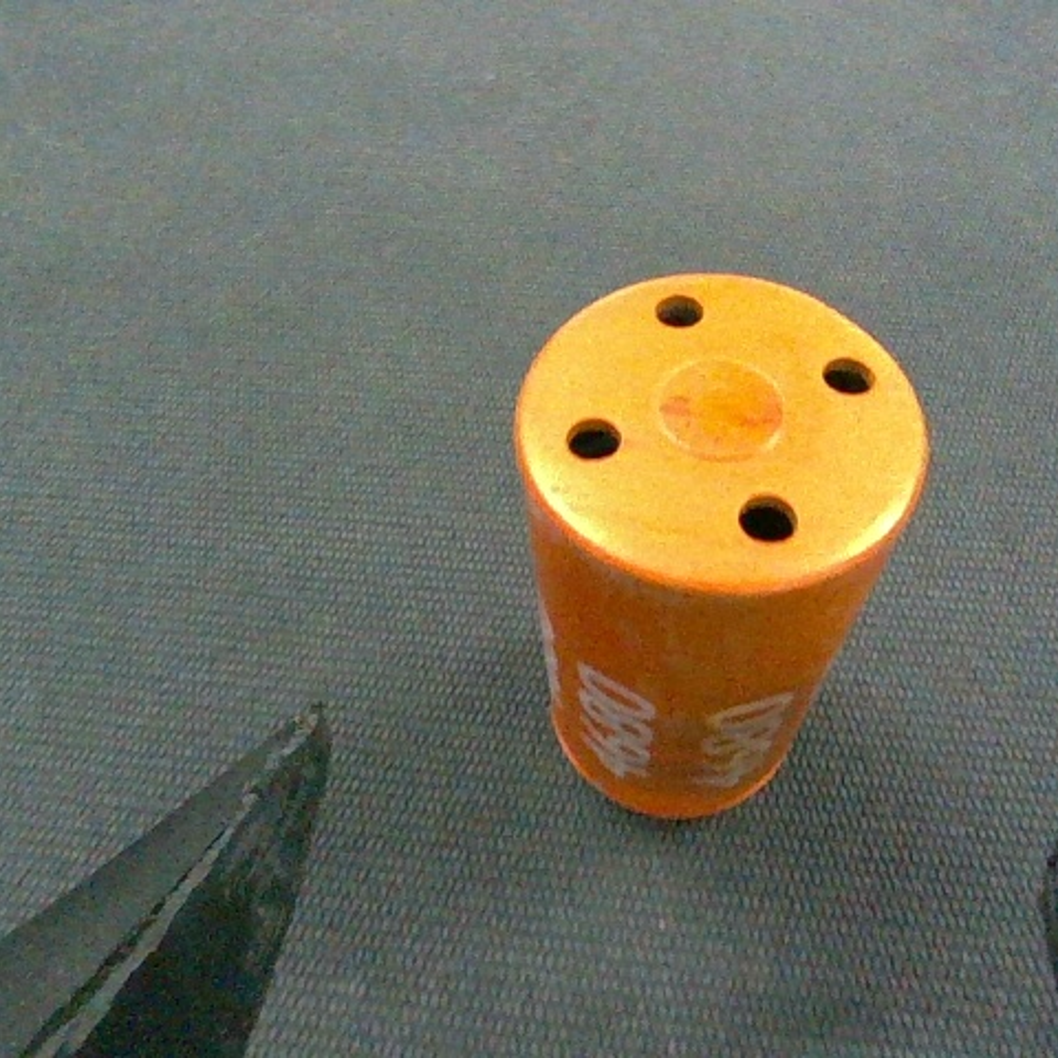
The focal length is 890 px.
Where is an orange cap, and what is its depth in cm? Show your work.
Position in the image: (721, 439)
Edges: (515, 445), (851, 621)
Size in the image = √((851 - 515)² + (621 - 445)²) = 379 px
Physical size ≈ 4.1 cm
Distance = focal length · physical size / size in the image = 890 · 4.1 / 379 = 9.6 cm
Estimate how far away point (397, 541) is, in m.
0.184
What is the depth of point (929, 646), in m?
0.169
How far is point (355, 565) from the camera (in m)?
0.180
